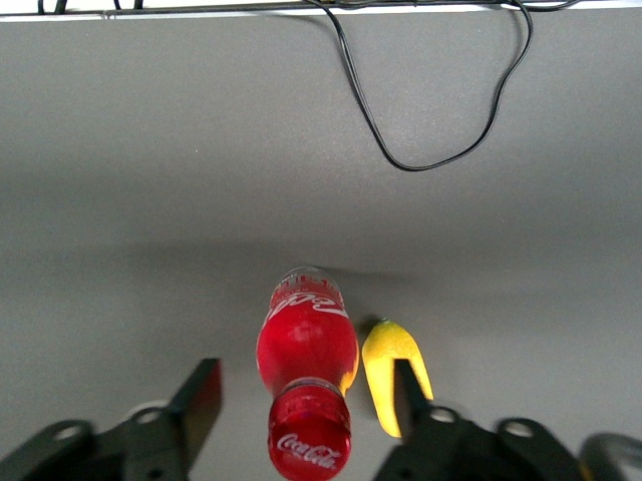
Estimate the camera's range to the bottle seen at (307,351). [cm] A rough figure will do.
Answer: 17 cm
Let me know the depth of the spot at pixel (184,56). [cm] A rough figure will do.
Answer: 28 cm
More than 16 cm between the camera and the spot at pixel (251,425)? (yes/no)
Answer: yes
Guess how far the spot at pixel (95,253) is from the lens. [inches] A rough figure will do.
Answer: 11 in
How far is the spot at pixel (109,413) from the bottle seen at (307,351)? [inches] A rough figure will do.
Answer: 9 in
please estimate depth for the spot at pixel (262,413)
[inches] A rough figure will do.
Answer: 12 in
